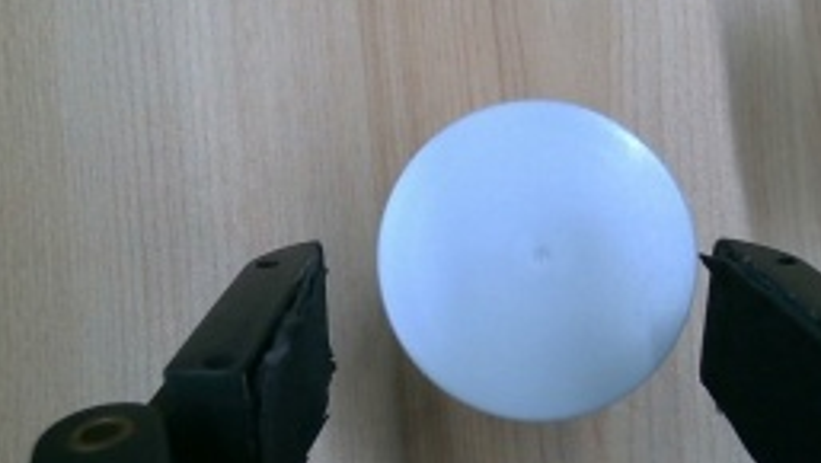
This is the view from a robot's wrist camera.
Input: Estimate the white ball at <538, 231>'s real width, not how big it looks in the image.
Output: 4.0 cm
